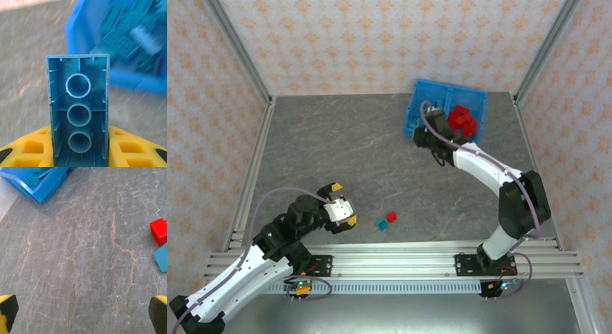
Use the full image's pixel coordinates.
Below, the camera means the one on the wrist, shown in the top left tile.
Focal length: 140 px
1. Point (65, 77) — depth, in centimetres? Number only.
9
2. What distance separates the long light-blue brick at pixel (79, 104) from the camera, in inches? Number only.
3
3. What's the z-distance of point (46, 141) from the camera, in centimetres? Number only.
7
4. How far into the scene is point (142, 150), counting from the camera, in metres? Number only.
0.06
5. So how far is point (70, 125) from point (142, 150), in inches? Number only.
2
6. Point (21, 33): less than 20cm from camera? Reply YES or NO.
NO
